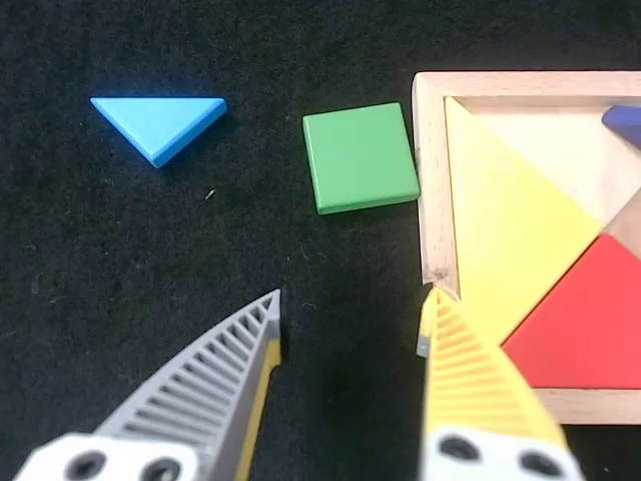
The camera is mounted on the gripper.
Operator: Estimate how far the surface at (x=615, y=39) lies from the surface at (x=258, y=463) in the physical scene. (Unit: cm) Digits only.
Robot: 20.2
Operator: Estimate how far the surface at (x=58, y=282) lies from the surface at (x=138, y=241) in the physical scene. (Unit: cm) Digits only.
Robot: 2.9
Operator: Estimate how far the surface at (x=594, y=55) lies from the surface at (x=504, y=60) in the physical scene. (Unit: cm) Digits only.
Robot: 3.5
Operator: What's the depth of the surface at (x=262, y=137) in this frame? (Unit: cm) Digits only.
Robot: 16.6
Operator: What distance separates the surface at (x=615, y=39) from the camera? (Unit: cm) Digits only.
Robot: 17.6
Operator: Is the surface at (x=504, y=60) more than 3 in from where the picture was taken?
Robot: yes
